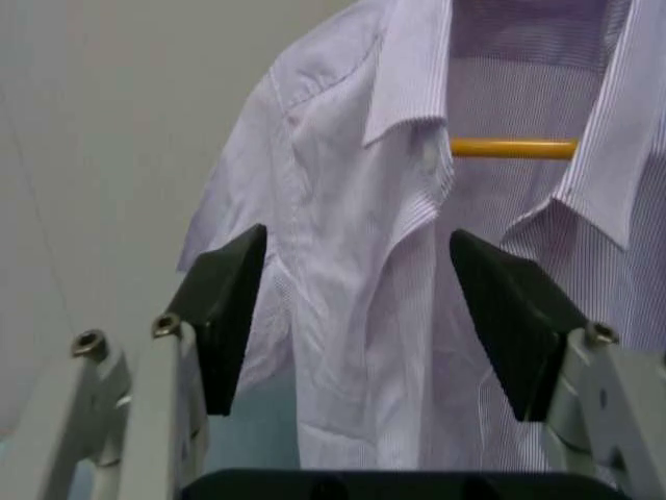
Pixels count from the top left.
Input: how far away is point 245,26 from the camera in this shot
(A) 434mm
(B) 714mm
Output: (A)
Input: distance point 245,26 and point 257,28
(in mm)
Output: 17mm
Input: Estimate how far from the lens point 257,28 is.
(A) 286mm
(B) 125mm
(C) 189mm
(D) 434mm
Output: (D)
